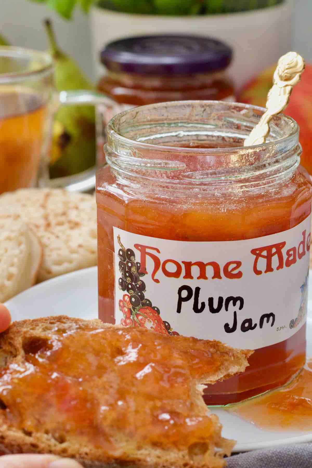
> Does the green pear at pixel x=70, y=118 or the open glass jam jar at pixel x=208, y=234 sit farther from the camera?
A: the green pear
B: the open glass jam jar
A
> i need the depth for the purple metal lid at pixel x=167, y=55
A: 103cm
B: 408cm
C: 205cm
D: 51cm
D
> Which is more close to camera, the spoon in jar at pixel x=277, y=95 or the jar in background at pixel x=162, y=72?
A: the spoon in jar
B: the jar in background
A
